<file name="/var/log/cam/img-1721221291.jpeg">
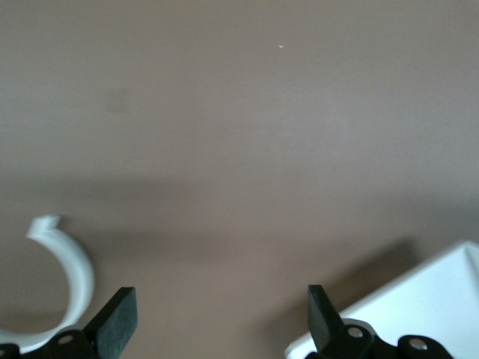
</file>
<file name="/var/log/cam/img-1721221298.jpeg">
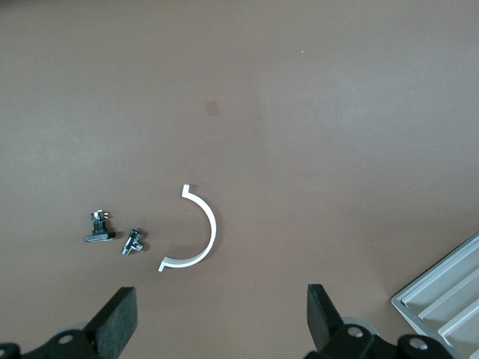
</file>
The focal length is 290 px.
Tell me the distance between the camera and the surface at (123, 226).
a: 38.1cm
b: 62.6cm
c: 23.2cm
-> b: 62.6cm
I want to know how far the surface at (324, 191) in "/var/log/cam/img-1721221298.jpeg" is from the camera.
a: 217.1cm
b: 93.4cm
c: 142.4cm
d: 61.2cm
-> d: 61.2cm
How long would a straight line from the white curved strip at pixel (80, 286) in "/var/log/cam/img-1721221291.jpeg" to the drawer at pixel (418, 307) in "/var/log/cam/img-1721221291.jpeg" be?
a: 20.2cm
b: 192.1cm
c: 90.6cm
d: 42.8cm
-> d: 42.8cm
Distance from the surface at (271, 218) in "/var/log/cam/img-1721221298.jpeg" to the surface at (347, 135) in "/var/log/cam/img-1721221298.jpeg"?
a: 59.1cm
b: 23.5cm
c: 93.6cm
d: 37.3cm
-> b: 23.5cm
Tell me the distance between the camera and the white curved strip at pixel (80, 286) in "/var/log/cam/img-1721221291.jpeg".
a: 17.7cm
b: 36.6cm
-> b: 36.6cm
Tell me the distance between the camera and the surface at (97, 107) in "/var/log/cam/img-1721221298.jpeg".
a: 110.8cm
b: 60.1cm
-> b: 60.1cm
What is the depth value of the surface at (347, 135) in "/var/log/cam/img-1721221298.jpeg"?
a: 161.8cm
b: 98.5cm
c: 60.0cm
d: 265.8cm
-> c: 60.0cm
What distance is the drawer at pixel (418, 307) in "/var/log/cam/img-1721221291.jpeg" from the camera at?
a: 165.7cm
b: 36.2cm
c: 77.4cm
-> b: 36.2cm
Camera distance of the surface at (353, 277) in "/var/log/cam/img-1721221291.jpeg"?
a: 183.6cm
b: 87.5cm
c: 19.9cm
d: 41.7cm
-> d: 41.7cm
